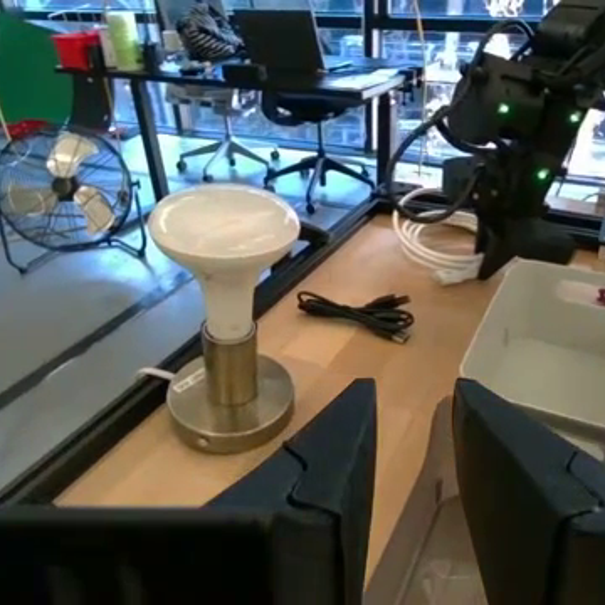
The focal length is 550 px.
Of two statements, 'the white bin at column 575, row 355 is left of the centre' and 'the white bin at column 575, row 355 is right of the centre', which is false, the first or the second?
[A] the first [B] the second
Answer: [A]
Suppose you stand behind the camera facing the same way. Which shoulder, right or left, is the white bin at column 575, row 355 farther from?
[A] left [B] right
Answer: [A]
